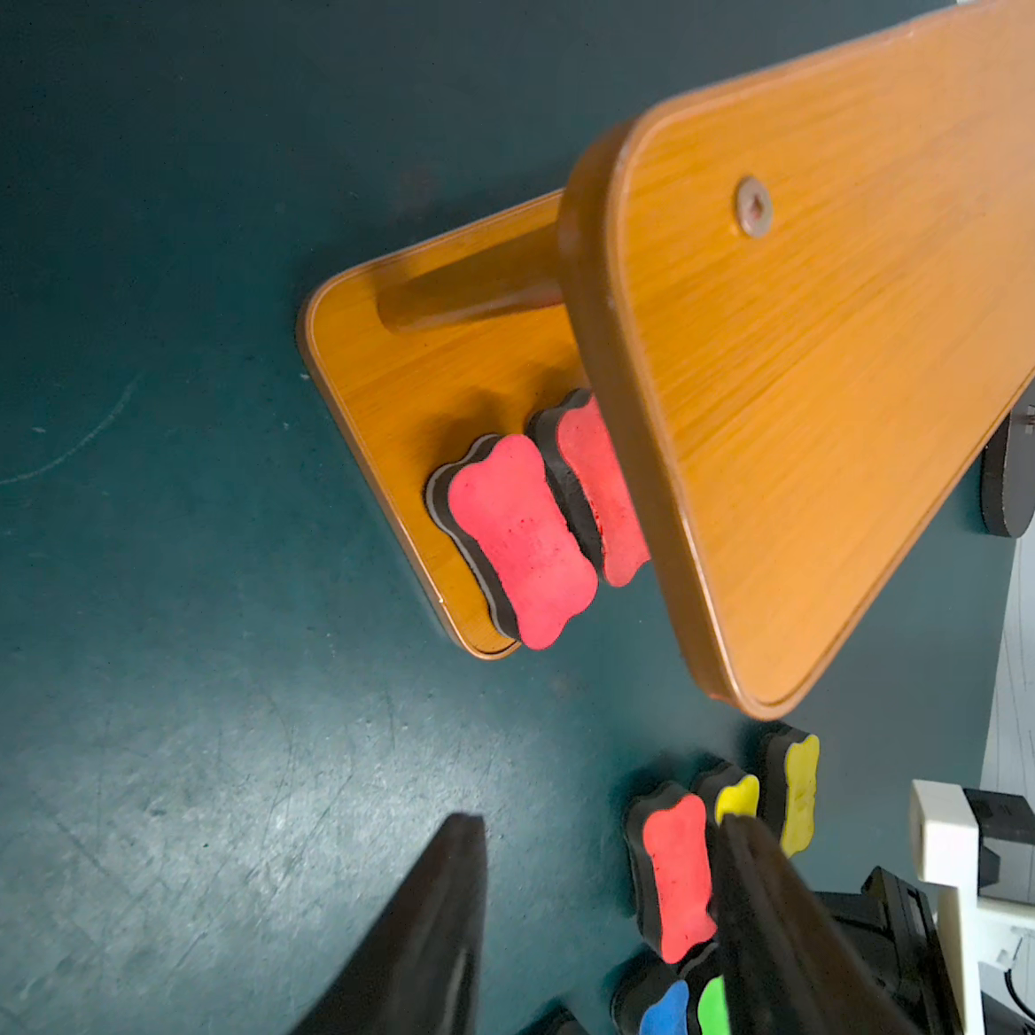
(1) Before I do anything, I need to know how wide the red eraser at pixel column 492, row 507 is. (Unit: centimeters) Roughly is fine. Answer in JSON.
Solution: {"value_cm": 4}
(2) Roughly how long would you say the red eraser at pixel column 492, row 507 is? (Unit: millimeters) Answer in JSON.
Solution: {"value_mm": 66}
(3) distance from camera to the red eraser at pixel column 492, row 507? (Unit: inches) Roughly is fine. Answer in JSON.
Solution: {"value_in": 8}
